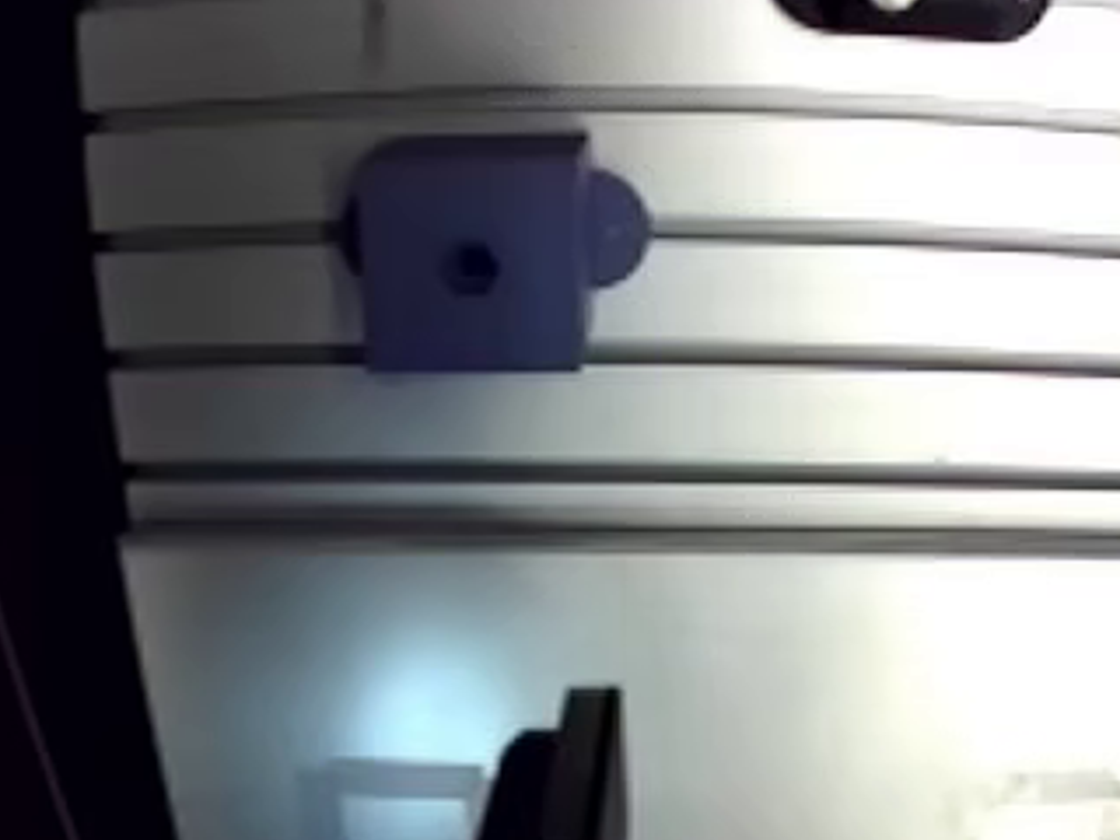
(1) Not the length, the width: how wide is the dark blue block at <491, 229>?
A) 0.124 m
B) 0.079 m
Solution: B
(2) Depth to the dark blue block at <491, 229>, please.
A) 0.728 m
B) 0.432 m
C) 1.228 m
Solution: B
